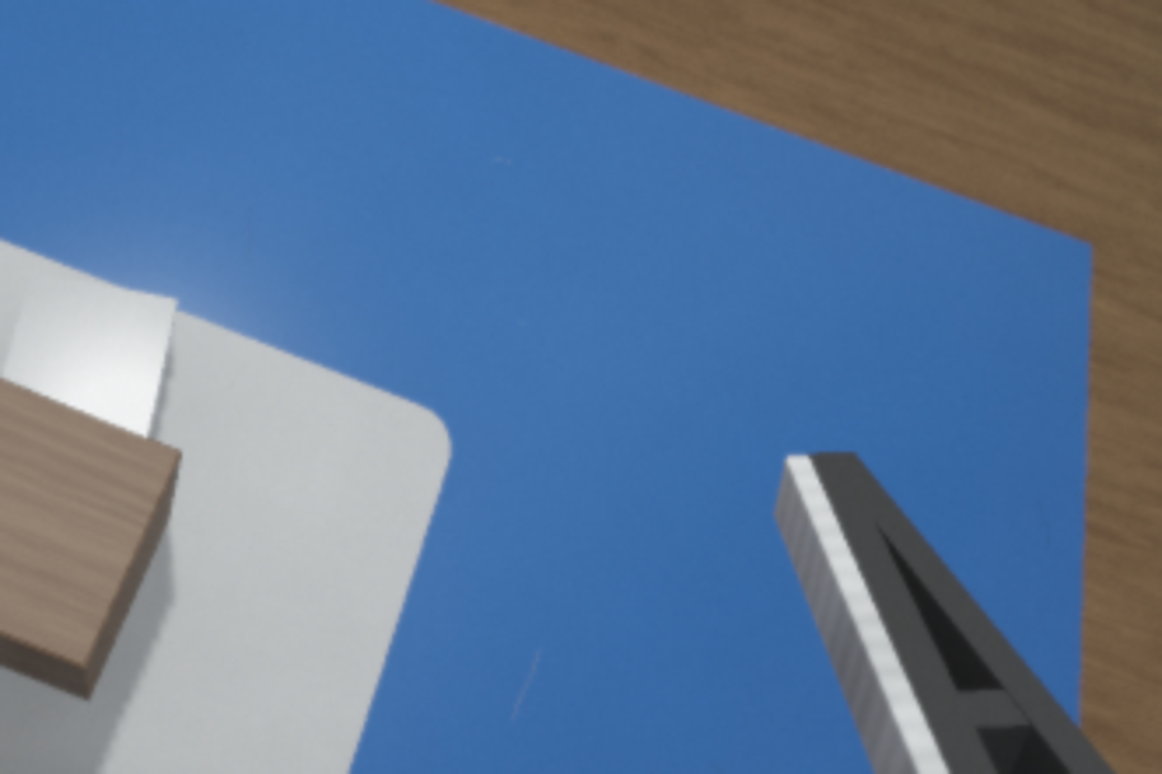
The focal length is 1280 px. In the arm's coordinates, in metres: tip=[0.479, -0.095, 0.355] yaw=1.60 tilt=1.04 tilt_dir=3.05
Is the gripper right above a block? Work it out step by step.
Block: pixel (5, 481)
Spot straight below the gripper: (186, 743)
Gap right in the image: about -0.049 m
Gap up in the image: about 0.055 m
Image right, in the arm's axes = (cos(yaw), sin(yaw)) = (cos(1.60), sin(1.60)) = (-0.029, 1.000)
Image up, in the arm's axes = (-sin(yaw), cos(yaw)) = (-1.000, -0.029)
Move = gap right * image right + gap up * image up = -0.049 * (-0.029, 1.000) + 0.055 * (-1.000, -0.029) = (-0.054, -0.051) m
New position = tip + move = (0.479, -0.095) + (-0.054, -0.051) = (0.425, -0.146) m
Length of the move = sqrt((-0.054)^2 + (-0.051)^2) = 0.074 m
Lined up (within 0.02 m)? 0.074 >= 0.02, so no
